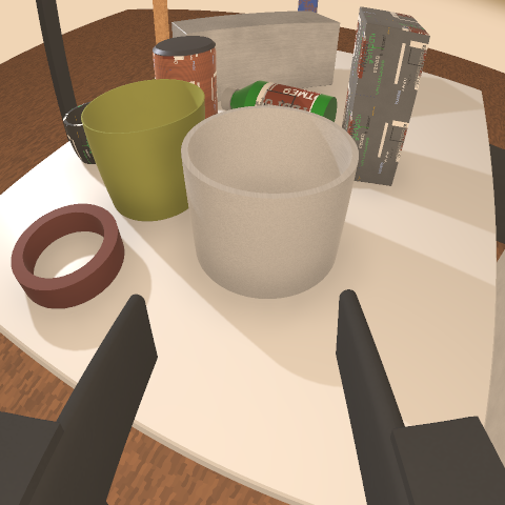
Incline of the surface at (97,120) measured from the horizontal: 87 deg
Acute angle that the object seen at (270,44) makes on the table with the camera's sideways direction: 24 deg
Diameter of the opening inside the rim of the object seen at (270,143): 0.114m
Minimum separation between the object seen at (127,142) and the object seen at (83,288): 0.016m
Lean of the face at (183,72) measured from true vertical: 0 deg
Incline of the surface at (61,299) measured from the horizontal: 90 deg
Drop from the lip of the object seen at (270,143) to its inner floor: 0.094m
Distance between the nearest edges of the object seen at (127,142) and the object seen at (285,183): 0.015m
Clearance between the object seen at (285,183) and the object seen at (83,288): 0.062m
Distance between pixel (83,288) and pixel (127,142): 0.116m
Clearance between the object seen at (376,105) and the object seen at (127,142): 0.135m
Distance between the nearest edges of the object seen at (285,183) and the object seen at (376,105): 0.060m
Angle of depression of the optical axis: 47 deg
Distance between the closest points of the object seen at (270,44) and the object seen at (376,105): 0.158m
